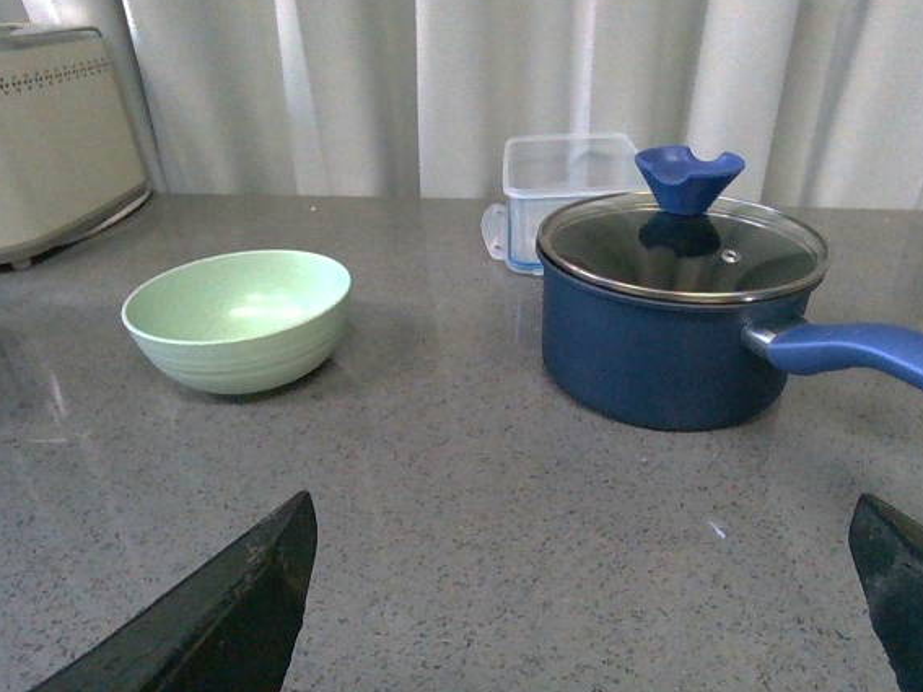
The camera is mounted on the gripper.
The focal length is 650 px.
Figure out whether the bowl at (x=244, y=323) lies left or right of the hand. Relative to the gripper, the bowl at (x=244, y=323) is on the left.
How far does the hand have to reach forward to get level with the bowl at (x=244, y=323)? The forward offset of the bowl at (x=244, y=323) from the gripper's fingertips along the gripper's pointing direction is 34.0cm.
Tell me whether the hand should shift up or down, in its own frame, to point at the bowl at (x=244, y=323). In the gripper frame, the vertical direction toward the bowl at (x=244, y=323) is down.
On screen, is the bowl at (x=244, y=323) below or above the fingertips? The bowl at (x=244, y=323) appears above the fingertips in the frame.
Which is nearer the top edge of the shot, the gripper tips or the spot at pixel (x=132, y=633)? The gripper tips are closer to the top edge than the spot at pixel (x=132, y=633).
